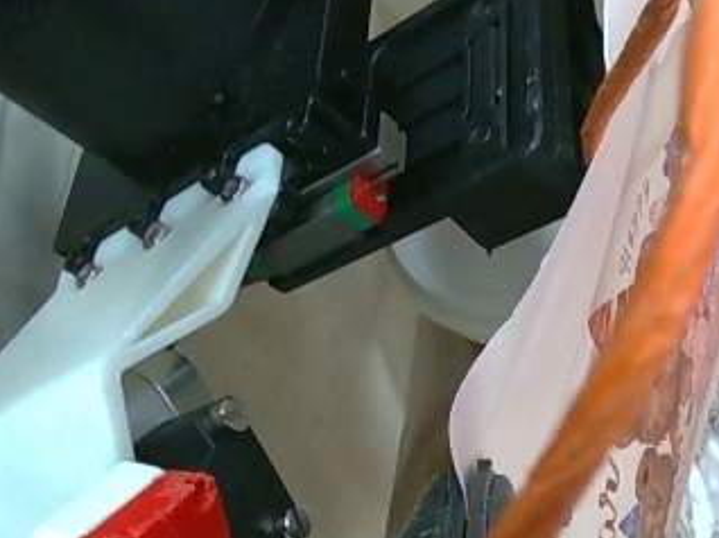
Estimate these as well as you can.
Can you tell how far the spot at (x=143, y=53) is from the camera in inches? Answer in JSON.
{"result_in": 6.3}

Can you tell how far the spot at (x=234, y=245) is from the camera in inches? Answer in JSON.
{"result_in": 5.9}

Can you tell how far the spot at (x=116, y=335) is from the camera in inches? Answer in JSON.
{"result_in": 5.4}

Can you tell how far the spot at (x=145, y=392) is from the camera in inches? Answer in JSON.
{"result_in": 5.3}

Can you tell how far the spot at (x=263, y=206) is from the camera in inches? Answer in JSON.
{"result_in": 5.9}

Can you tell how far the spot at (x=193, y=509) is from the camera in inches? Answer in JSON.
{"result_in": 4.7}

